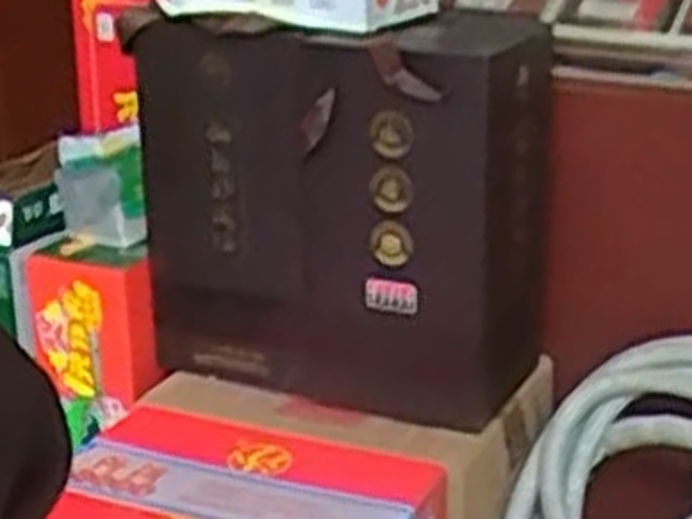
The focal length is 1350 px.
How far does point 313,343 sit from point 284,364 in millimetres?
37

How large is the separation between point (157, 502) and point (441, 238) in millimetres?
323

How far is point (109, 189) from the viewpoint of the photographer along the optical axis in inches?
52.40

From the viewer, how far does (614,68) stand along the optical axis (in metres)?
1.24

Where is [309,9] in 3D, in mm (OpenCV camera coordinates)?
(-31, -213, 1163)

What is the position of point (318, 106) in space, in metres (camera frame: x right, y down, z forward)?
(-0.024, -0.131, 1.165)

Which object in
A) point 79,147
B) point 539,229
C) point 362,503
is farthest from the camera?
point 79,147

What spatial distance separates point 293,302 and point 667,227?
0.36 m

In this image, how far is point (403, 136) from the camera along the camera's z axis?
3.655 ft

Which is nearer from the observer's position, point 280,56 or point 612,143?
point 280,56

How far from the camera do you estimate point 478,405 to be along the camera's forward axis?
1221mm

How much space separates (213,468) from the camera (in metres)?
1.17

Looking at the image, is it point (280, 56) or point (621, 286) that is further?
point (621, 286)

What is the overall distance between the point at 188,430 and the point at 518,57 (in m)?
0.44

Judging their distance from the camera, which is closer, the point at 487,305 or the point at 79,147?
the point at 487,305

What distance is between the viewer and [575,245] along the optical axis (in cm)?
139.6

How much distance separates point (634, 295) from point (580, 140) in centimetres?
16.3

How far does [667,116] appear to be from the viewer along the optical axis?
3.979 ft

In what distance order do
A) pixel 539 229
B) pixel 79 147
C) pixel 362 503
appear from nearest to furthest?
pixel 362 503 → pixel 539 229 → pixel 79 147

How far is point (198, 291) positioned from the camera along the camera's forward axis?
1.31 m

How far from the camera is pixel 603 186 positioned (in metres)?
1.33

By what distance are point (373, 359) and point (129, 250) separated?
0.27 meters

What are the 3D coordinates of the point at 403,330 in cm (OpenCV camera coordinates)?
(5.2, 6.4, 121.5)
